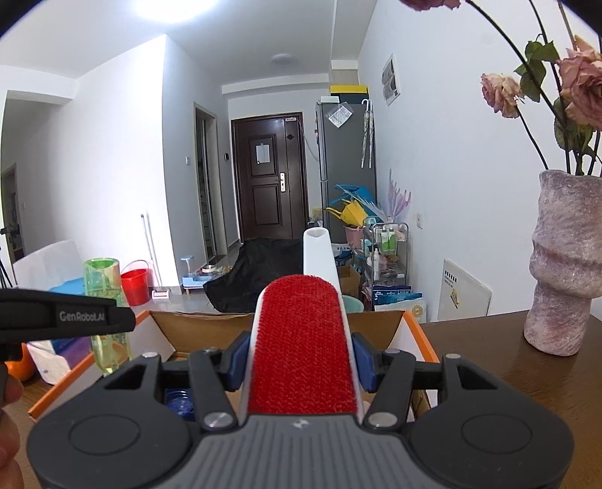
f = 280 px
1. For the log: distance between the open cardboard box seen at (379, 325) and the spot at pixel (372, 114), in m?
~2.727 m
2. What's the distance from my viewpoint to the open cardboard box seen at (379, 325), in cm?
Depth: 30.0 cm.
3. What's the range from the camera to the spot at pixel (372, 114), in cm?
Roughly 240.7 cm.
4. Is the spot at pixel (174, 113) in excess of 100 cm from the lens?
yes
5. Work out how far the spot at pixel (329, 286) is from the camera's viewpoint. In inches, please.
It's about 6.2 in away.
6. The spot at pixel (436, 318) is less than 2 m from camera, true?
yes
